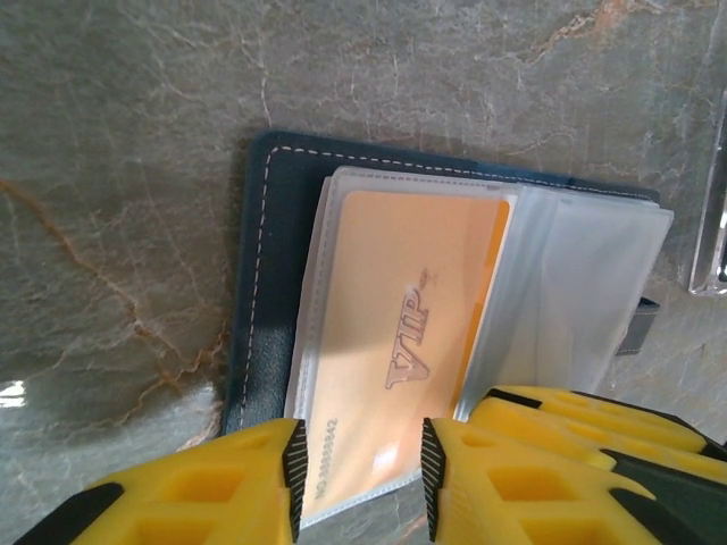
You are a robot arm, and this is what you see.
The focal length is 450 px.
Input: Is pixel (x=666, y=375) or is pixel (x=170, y=436) the farther one from the camera?
Output: Pixel (x=666, y=375)
Input: Is pixel (x=303, y=372) or is pixel (x=625, y=148) the farther one from the camera?
Output: Pixel (x=625, y=148)
Input: Is pixel (x=34, y=239) or is pixel (x=372, y=160) the farther one from the camera?
Output: Pixel (x=372, y=160)
Input: Is pixel (x=453, y=475) at less than 100 mm from the camera?
Output: Yes
Input: Estimate the real-world distance between pixel (x=453, y=475) and pixel (x=372, y=160). Measure in mm.
Output: 65 mm
Input: Straight-line distance, pixel (x=625, y=148) to pixel (x=170, y=436)? Measure in mm.
Output: 165 mm
Input: Pixel (x=34, y=239) to pixel (x=666, y=375), how far? Measure in mm.
Output: 301 mm
